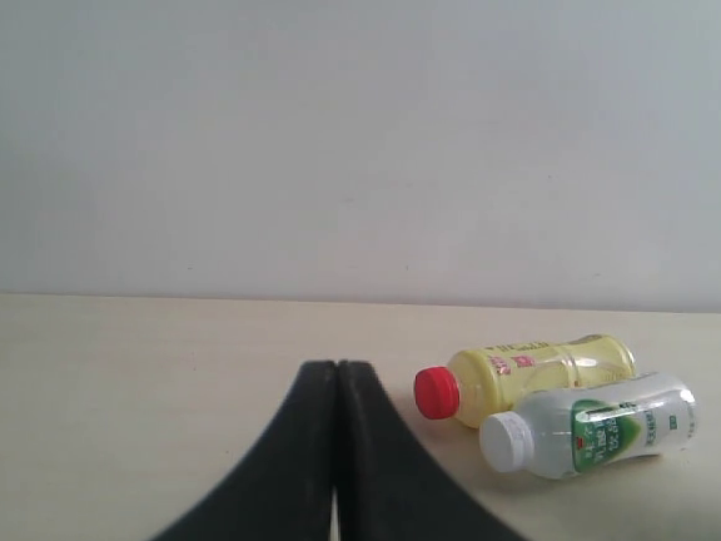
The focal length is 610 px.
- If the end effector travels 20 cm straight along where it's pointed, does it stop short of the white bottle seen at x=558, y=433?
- Yes.
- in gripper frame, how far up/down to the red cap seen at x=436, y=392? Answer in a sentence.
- The up/down move of the end effector in its own frame that lines it up with the red cap seen at x=436, y=392 is 212 mm down.
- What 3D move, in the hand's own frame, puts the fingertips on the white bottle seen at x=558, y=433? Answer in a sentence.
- Measured from the fingertips in the gripper's frame, the white bottle seen at x=558, y=433 lies 155 mm right, 207 mm down and 260 mm forward.
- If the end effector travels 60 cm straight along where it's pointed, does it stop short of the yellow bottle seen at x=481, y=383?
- No.
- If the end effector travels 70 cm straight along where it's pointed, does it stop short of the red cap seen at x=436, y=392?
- No.
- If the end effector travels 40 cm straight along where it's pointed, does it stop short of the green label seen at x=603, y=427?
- No.
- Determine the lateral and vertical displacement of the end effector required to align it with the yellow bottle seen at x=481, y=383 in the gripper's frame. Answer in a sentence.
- The sideways and vertical offset from the gripper's axis to the yellow bottle seen at x=481, y=383 is 114 mm right and 204 mm down.
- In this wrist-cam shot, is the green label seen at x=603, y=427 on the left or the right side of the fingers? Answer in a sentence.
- Relative to the end effector, the green label seen at x=603, y=427 falls on the right.
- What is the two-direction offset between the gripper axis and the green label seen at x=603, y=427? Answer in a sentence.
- To center the green label seen at x=603, y=427 on the tool axis, the gripper moves 191 mm right and 209 mm down.
